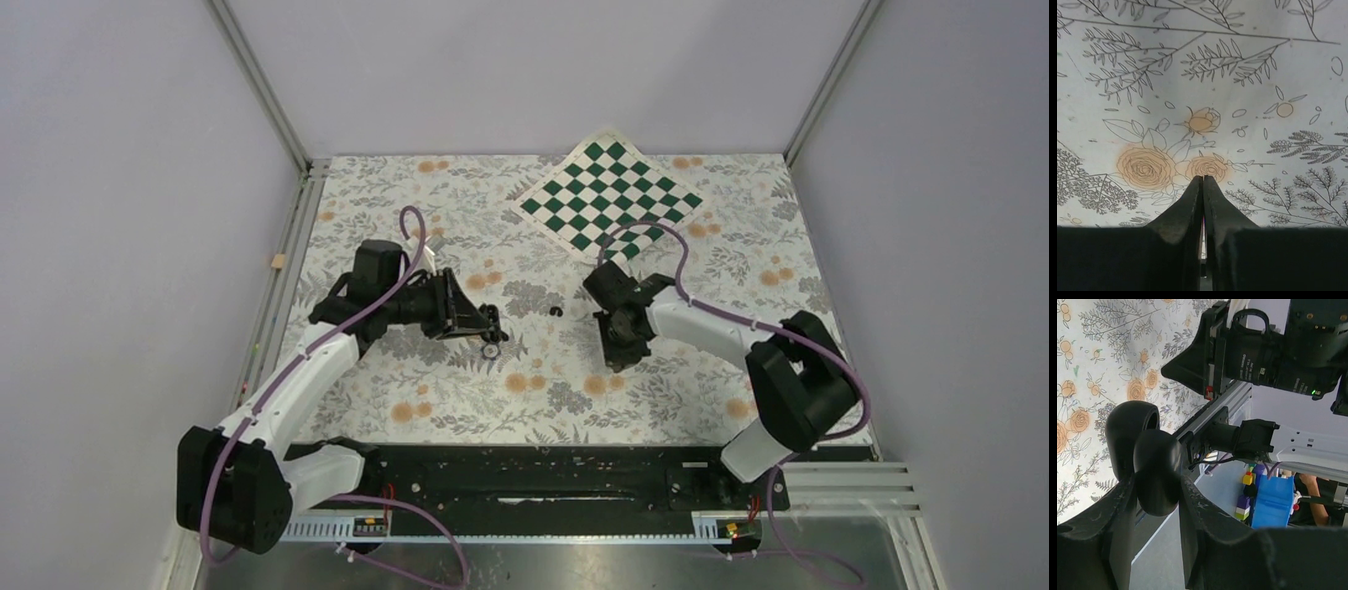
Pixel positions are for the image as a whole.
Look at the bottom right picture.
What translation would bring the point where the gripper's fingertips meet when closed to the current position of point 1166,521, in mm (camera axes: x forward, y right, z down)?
(369, -47, 133)

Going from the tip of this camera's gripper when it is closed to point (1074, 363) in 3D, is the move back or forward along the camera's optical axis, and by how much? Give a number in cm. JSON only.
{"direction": "forward", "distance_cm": 12.1}

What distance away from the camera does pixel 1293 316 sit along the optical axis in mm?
219

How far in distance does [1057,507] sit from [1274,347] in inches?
11.69

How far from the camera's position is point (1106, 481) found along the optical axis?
34.5 cm

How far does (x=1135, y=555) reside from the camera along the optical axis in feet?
1.42

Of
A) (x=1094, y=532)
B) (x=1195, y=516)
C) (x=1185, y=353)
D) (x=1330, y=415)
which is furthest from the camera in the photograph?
(x=1330, y=415)

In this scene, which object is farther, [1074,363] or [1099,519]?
[1074,363]

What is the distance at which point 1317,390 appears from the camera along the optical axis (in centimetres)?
28.6

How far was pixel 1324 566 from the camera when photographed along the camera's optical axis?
33 mm

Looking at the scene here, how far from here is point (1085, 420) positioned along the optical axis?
0.966ft

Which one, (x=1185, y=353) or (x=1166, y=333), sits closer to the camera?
(x=1185, y=353)

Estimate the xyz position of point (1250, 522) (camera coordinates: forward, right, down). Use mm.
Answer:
(1038, 179, 299)

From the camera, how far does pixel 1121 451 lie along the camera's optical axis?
0.411 feet

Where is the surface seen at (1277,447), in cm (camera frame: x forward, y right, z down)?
(51.8, 13.7, 0.6)

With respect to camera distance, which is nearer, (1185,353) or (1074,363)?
(1074,363)

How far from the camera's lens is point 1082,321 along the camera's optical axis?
269mm

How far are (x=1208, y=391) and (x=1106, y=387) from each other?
12.8 cm

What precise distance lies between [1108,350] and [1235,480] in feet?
2.21

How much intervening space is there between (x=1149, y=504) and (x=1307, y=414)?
78.8 cm

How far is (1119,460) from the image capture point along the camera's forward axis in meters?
0.13

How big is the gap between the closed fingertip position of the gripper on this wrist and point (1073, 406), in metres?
0.19

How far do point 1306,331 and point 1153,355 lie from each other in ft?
0.77

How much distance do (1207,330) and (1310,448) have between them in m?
0.31

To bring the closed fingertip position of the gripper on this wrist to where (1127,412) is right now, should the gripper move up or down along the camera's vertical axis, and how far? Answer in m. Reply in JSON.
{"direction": "up", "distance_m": 0.036}

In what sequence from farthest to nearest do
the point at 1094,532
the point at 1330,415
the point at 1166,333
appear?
the point at 1330,415 > the point at 1166,333 > the point at 1094,532

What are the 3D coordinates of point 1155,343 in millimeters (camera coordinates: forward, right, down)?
(389, -73, -154)
